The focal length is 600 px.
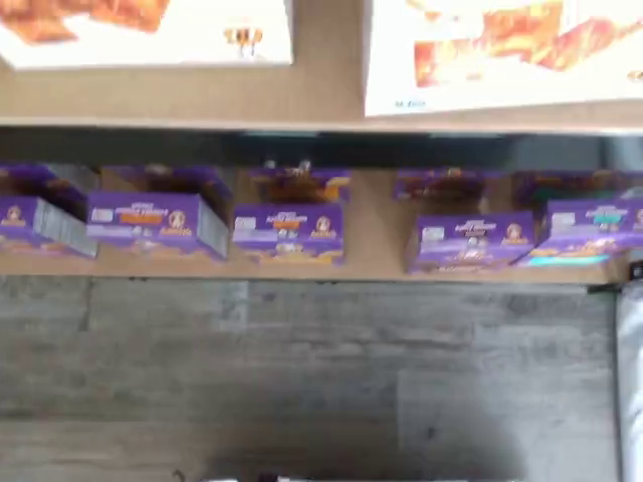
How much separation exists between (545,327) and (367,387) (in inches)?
11.80

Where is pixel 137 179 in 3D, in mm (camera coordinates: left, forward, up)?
(266, 839, 100)

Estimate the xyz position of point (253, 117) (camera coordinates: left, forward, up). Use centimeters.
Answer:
(3.7, 29.6, 6.5)

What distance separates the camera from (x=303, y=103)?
29.7 centimetres

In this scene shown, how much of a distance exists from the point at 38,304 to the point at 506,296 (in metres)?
0.771

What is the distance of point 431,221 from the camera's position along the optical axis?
73.8cm

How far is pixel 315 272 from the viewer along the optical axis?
3.054ft

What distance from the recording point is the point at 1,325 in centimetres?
101.0

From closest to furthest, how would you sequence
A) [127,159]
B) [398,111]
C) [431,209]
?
[398,111], [127,159], [431,209]

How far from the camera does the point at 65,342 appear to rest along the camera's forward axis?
3.285ft

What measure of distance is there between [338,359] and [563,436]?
0.367 meters

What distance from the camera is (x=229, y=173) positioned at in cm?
89.2

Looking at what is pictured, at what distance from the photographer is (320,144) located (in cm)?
32.5

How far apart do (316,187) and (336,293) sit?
0.690ft

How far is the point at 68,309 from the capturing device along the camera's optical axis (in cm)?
100.9

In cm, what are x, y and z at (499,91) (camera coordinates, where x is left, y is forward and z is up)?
(-7.6, 27.3, 7.2)

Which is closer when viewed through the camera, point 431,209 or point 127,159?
point 127,159

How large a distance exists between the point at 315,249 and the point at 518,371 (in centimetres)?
40.7

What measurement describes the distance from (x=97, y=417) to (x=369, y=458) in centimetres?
43.9

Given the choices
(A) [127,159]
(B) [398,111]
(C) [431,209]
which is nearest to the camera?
(B) [398,111]

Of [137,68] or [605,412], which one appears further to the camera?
[605,412]

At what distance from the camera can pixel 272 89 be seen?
299 millimetres

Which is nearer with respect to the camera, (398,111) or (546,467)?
(398,111)
